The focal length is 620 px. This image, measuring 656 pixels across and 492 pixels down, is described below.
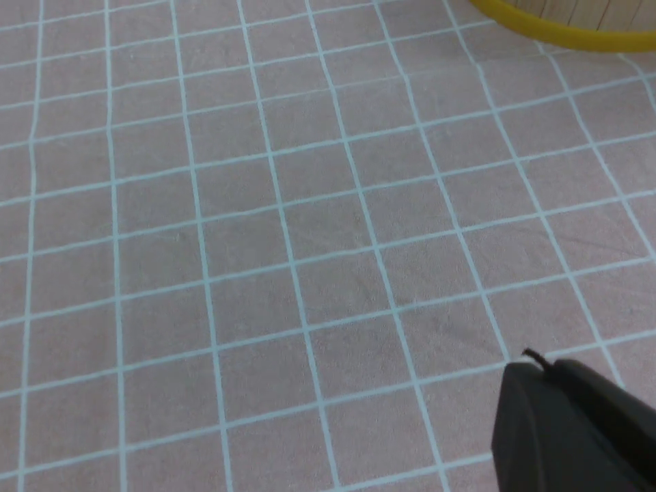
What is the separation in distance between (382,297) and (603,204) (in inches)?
5.51

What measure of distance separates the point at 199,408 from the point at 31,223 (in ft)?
0.519

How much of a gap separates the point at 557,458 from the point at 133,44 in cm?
42.8

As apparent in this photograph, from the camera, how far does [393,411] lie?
30.1 centimetres

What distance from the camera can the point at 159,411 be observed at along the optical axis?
0.304 m

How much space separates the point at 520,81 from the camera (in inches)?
16.10

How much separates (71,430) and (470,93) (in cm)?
30.8

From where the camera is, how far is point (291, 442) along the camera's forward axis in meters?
0.294

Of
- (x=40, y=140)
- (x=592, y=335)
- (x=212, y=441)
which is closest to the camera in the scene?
(x=212, y=441)

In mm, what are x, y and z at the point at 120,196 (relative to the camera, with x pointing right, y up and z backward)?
(-126, 30, -372)

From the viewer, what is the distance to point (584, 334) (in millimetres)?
320

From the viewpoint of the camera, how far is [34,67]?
0.430 meters

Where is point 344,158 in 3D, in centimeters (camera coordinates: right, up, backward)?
(1.0, 5.4, -38.2)

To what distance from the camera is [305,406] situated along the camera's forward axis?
0.303m

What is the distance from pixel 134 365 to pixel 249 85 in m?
0.203

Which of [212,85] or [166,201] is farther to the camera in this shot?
[212,85]

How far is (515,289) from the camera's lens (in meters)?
0.334

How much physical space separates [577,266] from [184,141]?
24.5cm

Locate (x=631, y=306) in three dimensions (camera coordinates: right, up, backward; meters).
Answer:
(0.157, -0.031, -0.327)

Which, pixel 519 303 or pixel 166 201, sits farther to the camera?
pixel 166 201

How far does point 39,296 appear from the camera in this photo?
33.8 centimetres

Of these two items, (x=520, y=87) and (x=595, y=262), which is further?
(x=520, y=87)

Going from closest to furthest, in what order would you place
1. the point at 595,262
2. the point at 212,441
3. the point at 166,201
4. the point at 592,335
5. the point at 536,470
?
the point at 536,470 < the point at 212,441 < the point at 592,335 < the point at 595,262 < the point at 166,201
